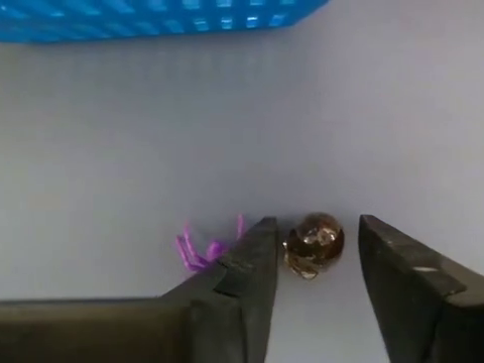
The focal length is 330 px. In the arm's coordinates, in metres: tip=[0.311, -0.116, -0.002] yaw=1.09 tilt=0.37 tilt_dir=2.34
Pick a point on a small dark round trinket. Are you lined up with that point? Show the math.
Small dark round trinket: pixel (313, 242)
Where the gripper would land: (316, 237)
Gap right in the image: about -0.003 m
Gap up in the image: about 0.001 m
Image right, in the arm's axes = (cos(yaw), sin(yaw)) = (cos(1.09), sin(1.09)) = (0.462, 0.887)
Image up, in the arm's axes = (-sin(yaw), cos(yaw)) = (-0.887, 0.462)
Move = gap right * image right + gap up * image up = -0.003 * (0.462, 0.887) + 0.001 * (-0.887, 0.462) = (-0.002, -0.002) m
Target = tip + move = (0.311, -0.116) + (-0.002, -0.002) = (0.309, -0.118) m
Length of the move = sqrt((-0.002)^2 + (-0.002)^2) = 0.003 m
Lined up (within 0.02 m)? 0.003 < 0.02, so yes
